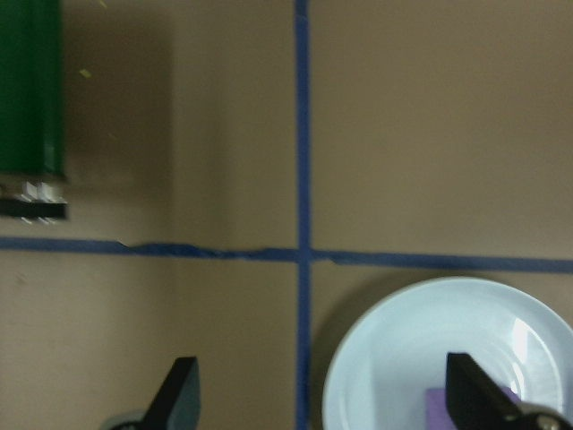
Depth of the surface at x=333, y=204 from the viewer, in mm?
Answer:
295 millimetres
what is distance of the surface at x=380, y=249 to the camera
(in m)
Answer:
0.295 metres
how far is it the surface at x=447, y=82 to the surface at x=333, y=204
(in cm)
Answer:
11.5 centimetres
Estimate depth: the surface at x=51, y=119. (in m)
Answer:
0.235 metres
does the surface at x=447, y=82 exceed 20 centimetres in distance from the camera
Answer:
yep
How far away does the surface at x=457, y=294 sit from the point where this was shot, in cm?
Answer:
28.8 centimetres
